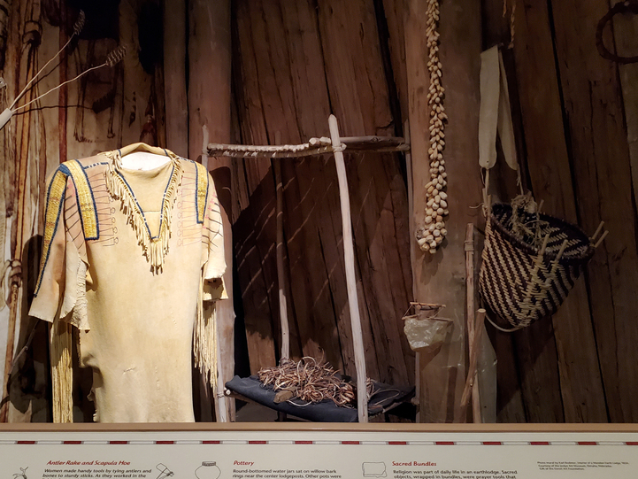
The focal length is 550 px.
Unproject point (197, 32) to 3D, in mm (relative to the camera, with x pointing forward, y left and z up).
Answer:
(2418, 533, 905)

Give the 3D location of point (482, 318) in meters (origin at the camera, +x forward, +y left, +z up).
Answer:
(1.67, -0.48, -0.23)

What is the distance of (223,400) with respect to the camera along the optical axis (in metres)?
2.12

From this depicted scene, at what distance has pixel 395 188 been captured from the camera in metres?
2.25

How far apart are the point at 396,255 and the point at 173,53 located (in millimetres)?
1298

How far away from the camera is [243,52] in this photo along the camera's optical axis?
8.24 feet

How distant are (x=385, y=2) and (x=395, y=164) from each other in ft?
2.07

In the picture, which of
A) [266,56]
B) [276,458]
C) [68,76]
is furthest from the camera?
[266,56]

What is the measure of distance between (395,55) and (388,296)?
958mm

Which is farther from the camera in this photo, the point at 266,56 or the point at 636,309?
the point at 266,56

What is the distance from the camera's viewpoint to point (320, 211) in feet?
7.87

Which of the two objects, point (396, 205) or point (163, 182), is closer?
point (163, 182)

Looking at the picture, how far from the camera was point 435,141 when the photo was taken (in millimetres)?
1752

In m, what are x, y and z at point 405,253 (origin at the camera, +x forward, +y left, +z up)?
(2.25, -0.35, -0.06)

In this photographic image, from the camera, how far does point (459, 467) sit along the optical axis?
0.97 meters

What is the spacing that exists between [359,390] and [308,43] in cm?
145

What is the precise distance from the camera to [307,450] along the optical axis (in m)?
1.00

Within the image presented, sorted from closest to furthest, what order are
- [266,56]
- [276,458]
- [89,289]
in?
[276,458]
[89,289]
[266,56]

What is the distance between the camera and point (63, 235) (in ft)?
5.09

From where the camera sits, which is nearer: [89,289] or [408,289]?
[89,289]

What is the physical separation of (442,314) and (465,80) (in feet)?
2.39

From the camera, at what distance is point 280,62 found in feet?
8.01

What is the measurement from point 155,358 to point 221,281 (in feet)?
1.06
